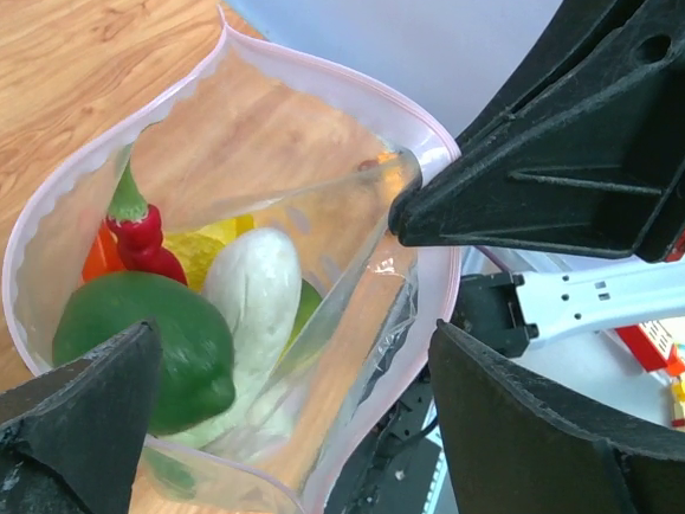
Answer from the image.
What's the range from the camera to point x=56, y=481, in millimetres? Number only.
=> 78
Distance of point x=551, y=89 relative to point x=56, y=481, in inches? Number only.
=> 6.1
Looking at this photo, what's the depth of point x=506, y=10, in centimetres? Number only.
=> 60.3
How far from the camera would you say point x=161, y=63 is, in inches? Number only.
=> 21.6
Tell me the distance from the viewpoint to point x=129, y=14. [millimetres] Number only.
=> 550
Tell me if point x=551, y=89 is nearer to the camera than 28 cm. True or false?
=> true
